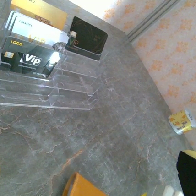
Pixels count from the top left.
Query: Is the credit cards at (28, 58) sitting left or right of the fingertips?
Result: Left.
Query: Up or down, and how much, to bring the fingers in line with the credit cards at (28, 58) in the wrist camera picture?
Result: Up 0.4 cm.
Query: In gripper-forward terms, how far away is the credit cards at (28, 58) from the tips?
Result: 18.5 cm.
